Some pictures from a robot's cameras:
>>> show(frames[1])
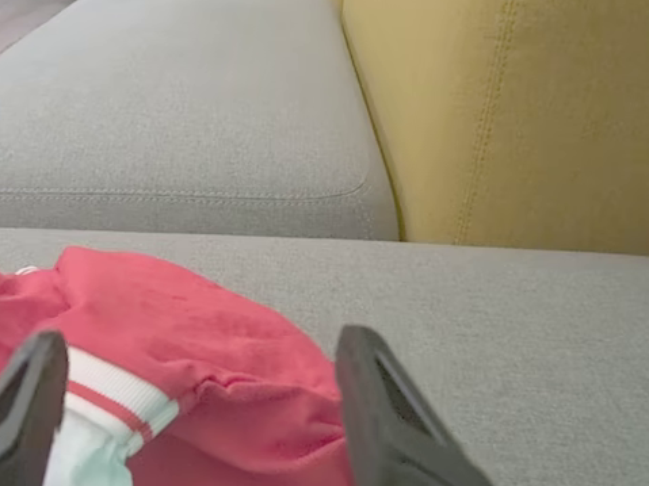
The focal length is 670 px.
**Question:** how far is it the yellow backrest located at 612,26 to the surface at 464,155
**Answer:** 0.134 metres

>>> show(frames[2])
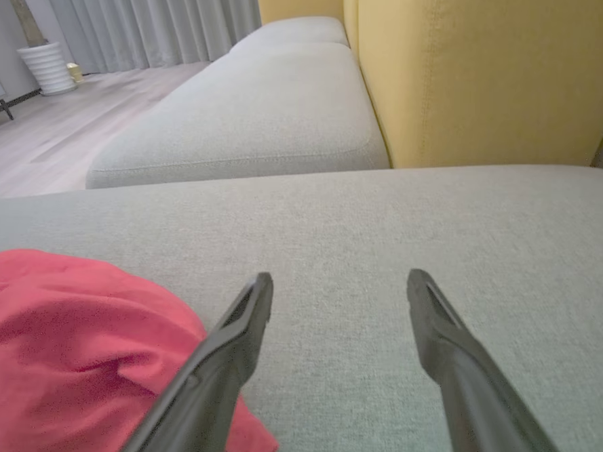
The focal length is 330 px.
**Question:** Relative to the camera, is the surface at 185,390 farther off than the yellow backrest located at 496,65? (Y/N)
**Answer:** N

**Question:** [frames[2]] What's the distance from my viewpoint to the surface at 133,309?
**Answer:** 0.156 metres

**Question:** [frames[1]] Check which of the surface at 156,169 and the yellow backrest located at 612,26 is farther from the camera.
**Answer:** the surface at 156,169

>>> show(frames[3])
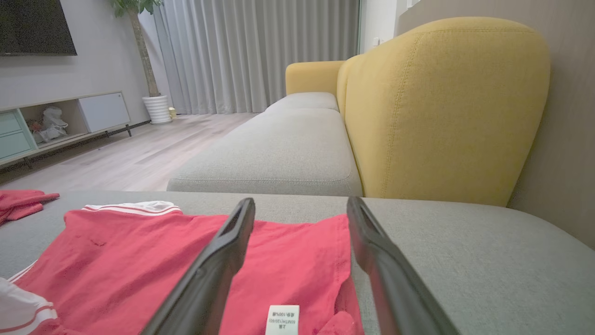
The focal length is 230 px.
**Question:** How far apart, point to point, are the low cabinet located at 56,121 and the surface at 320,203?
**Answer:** 2.853 metres

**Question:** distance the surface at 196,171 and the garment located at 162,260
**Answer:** 0.437 metres

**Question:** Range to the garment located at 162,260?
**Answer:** 0.256 metres

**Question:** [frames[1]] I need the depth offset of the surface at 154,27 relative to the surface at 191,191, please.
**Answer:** 0.397 metres

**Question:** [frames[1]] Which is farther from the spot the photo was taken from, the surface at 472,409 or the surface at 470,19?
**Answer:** the surface at 470,19

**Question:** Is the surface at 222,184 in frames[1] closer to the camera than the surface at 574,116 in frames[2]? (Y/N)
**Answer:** N

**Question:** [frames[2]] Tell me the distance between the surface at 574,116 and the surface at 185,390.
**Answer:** 0.593 metres

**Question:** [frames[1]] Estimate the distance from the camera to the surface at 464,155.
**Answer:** 0.583 metres

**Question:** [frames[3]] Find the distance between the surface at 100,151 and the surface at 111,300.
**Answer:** 2.600 metres

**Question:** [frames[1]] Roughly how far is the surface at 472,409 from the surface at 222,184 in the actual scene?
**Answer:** 0.365 metres

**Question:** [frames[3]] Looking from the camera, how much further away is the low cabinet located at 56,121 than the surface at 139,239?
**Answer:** 1.705 metres

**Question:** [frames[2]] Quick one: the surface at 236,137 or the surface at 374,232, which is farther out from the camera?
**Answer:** the surface at 236,137

